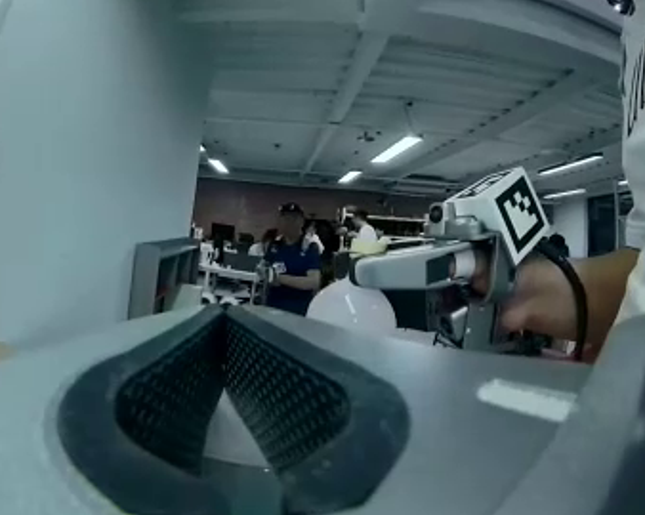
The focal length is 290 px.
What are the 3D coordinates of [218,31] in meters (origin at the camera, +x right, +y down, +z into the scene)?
(-0.671, -1.667, 1.611)

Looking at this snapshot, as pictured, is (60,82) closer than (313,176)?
Yes

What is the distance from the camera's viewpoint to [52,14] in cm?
36.0

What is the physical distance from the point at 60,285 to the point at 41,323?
0.478ft

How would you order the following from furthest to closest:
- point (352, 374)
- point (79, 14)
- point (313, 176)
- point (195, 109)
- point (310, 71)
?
point (313, 176) → point (310, 71) → point (195, 109) → point (79, 14) → point (352, 374)

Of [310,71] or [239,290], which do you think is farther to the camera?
[239,290]

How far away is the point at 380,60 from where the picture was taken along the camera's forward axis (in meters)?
2.145

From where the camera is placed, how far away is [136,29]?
80.4 centimetres

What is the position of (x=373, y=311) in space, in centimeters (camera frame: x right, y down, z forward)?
(4.0, 4.3, 24.5)

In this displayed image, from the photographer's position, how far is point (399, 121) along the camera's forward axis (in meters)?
3.453

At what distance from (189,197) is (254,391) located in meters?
2.271

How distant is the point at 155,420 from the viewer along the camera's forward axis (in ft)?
0.234

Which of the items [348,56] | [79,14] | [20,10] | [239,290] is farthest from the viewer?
[239,290]

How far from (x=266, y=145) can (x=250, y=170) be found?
2.105 ft

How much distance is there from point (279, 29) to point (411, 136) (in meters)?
1.803

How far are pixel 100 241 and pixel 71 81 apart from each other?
651mm

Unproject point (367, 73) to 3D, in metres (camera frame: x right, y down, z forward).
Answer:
(0.437, -1.376, 2.028)

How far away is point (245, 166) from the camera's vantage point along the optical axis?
15.272ft

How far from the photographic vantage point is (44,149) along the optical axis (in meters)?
0.523

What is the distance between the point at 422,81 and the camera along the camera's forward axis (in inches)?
97.54

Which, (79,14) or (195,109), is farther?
(195,109)

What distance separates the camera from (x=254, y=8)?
1221 mm

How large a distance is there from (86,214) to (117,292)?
491 millimetres
